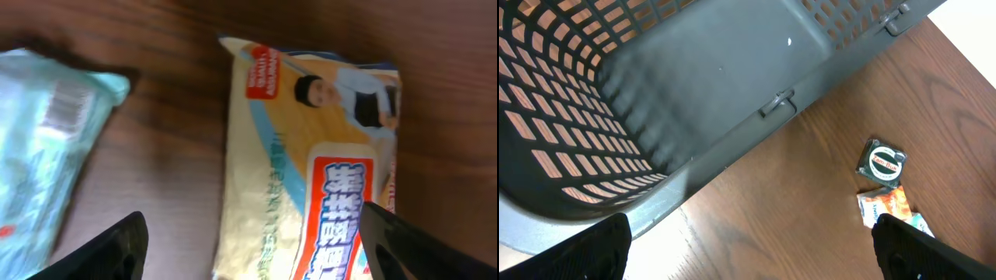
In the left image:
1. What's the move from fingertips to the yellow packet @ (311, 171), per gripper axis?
Estimate: 0.034 m to the right, 0.001 m up and 0.041 m forward.
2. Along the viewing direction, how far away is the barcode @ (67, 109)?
Maybe 0.114 m.
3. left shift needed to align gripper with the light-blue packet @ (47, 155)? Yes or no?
Yes.
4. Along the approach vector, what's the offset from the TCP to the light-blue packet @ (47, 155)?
Around 0.025 m to go.
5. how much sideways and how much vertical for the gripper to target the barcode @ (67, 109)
Adjust 0.082 m to the left and 0.036 m up.
